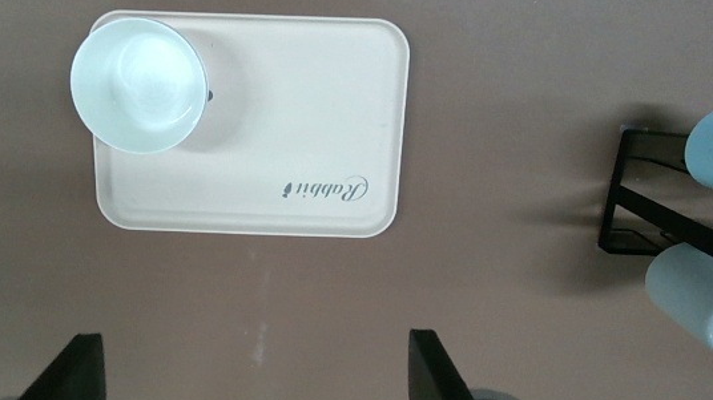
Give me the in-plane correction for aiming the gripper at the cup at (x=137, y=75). 0.136 meters left, 0.101 meters up
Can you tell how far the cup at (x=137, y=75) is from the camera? 0.489 meters
